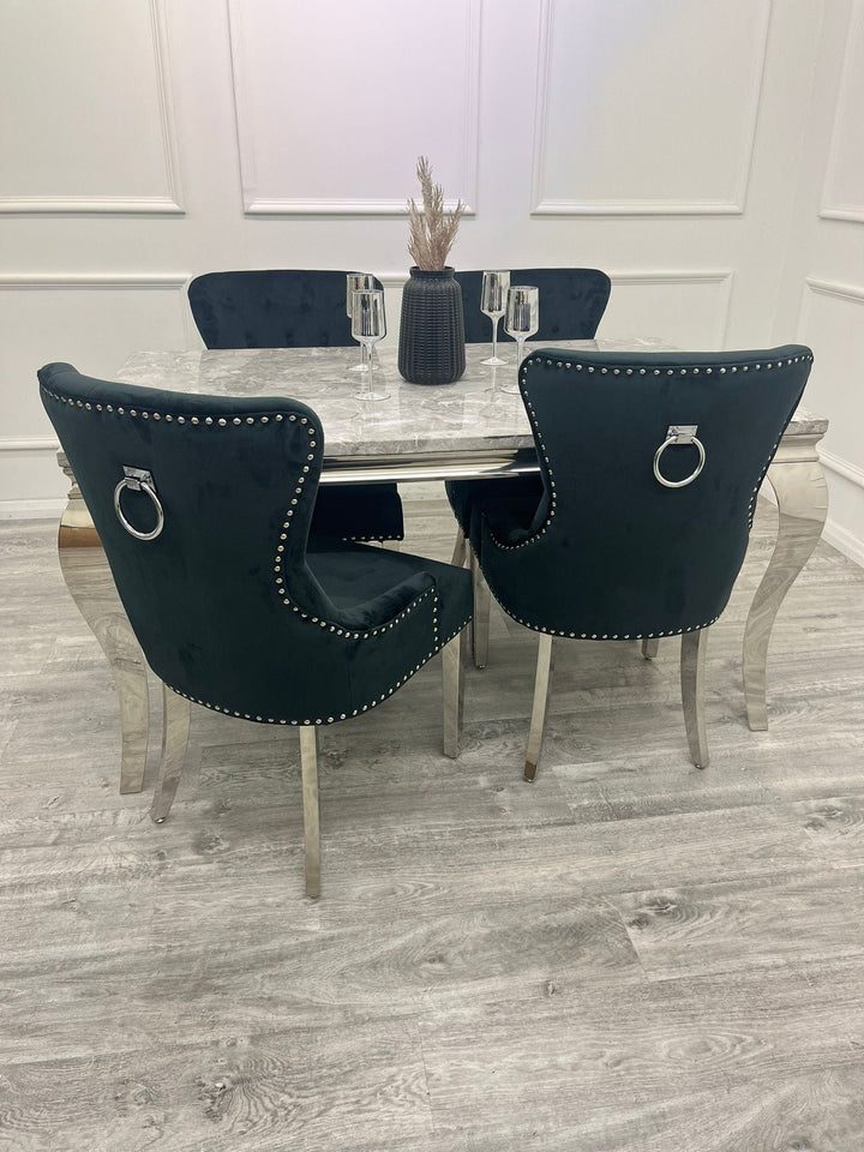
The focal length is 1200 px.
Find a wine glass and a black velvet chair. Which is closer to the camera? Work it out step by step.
Wine glass: pixel (369, 334), depth ≈ 245.5 cm
Black velvet chair: pixel (247, 569), depth ≈ 192.5 cm
Depths: 192.5 < 245.5
Closer to the camera: black velvet chair
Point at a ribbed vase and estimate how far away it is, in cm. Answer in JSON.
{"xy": [431, 328], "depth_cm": 254.7}
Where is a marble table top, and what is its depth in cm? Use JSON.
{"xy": [382, 420], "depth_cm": 232.2}
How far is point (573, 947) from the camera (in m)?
2.129
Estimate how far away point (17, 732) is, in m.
2.649
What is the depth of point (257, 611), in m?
1.967
